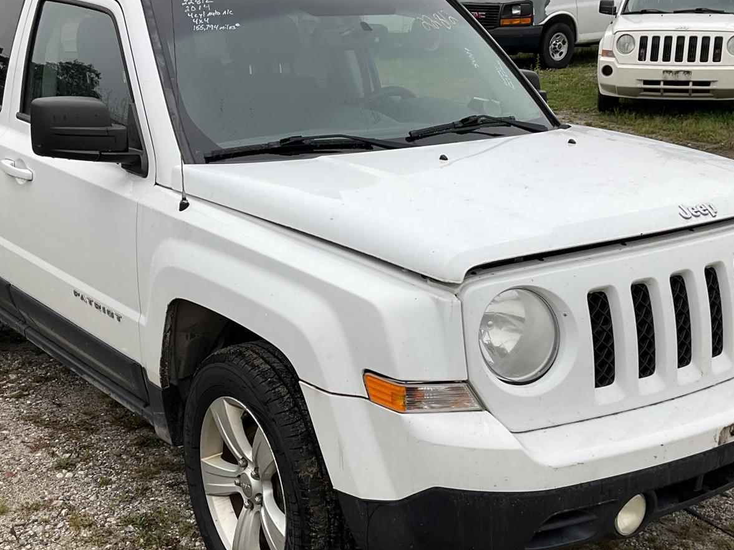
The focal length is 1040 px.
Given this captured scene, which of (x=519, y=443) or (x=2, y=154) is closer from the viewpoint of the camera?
(x=519, y=443)

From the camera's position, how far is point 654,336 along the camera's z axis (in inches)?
111

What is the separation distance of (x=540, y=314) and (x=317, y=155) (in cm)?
112

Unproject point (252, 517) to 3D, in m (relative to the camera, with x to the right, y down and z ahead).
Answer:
(-0.35, 0.75, 3.20)

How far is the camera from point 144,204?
11.3 feet

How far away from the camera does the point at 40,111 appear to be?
328 centimetres

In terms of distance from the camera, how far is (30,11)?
427 cm

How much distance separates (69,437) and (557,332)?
269cm

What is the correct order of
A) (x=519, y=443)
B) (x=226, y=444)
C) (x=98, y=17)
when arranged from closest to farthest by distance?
(x=519, y=443), (x=226, y=444), (x=98, y=17)

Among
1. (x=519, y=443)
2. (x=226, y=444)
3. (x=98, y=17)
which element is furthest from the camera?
(x=98, y=17)

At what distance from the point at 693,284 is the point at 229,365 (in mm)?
1331

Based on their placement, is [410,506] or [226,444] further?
[226,444]

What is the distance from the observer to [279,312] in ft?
9.25

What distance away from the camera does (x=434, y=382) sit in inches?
100

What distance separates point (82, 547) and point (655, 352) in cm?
214

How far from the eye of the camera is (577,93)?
14278 mm

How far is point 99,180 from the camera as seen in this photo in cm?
370

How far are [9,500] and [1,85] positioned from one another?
1.76m

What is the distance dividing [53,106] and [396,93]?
1306 mm

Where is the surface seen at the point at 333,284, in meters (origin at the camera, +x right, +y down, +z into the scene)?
(-0.09, 0.02, 2.69)

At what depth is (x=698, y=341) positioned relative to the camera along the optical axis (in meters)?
2.89

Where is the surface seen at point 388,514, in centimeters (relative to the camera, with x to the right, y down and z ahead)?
(5, 62, 265)

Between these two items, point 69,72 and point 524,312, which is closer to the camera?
point 524,312
